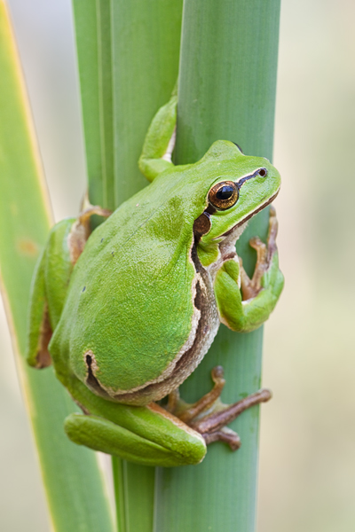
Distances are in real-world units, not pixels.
**Question:** Please compute the straight-line distance between point column 35, row 160 and point column 224, row 425. No need to be exact.
**Answer:** About 4 cm

**Question:** How far away from the viewer does the green tree frog at column 155, row 301 sit? No need to be exact.
**Answer:** About 8 cm

**Question:** How much distance separates the camera from point column 35, row 160? No need to be exact.
**Answer:** About 9 cm

